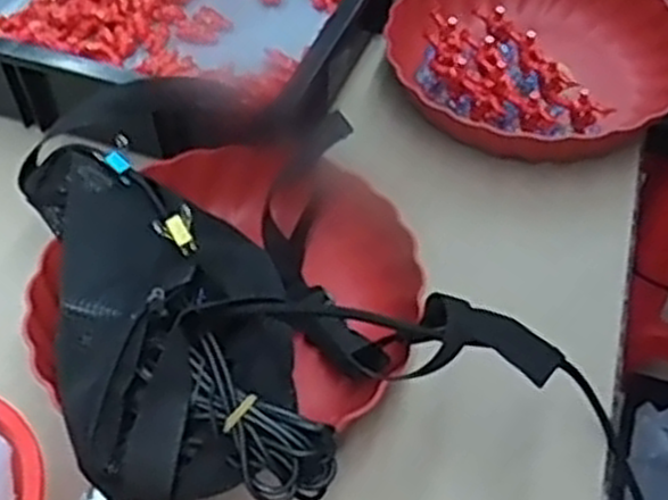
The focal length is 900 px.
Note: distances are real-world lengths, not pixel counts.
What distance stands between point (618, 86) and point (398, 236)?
0.302m

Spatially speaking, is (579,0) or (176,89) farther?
(579,0)

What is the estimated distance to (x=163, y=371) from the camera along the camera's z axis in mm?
448

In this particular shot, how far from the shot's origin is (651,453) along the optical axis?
1.237 meters

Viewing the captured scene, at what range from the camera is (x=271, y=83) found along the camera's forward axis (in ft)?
2.369

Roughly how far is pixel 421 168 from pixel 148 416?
1.129 feet

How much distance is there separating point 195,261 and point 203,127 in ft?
0.590

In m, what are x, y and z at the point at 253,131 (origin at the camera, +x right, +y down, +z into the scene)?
(-0.058, -0.086, 0.647)

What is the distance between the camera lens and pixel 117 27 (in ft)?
2.597

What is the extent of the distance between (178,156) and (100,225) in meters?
0.113

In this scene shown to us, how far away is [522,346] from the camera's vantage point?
487 millimetres

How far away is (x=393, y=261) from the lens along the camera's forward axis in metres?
0.591

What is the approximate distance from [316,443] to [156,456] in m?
0.077

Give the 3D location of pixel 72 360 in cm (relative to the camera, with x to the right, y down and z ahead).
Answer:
(-14.4, 6.1, 50.4)

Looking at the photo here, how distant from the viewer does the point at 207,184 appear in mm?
660

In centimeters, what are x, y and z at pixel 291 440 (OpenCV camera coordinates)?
(-2.0, 9.2, 44.3)

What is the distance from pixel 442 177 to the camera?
2.315 ft

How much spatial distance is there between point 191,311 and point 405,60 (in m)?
0.348

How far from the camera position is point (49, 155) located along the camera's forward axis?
60.3cm
